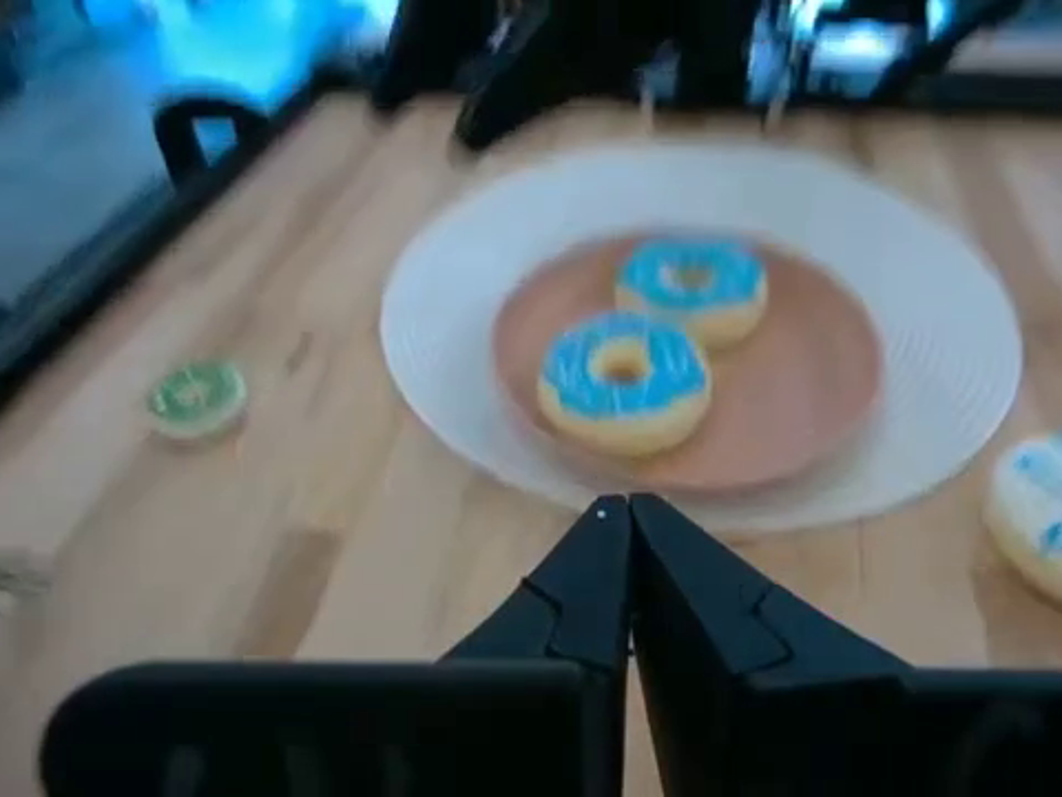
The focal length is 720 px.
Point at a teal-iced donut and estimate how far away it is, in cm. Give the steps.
Location: (691, 280)
Opposite edges: (633, 253), (762, 312)
Span in the image = √((762 - 633)² + (312 - 253)²) = 142 px
Actual span ≈ 8.0 cm
Distance from the camera = focal length · actual span / span in the image = 720 · 8.0 / 142 = 40.6 cm
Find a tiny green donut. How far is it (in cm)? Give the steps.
Location: (200, 395)
Opposite edges: (151, 415), (245, 384)
Span in the image = √((245 - 151)² + (415 - 384)²) = 99 px
Actual span ≈ 4.7 cm
Distance from the camera = focal length · actual span / span in the image = 720 · 4.7 / 99 = 34.2 cm
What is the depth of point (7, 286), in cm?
201.5
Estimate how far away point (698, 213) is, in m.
0.496
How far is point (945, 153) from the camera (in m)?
0.549
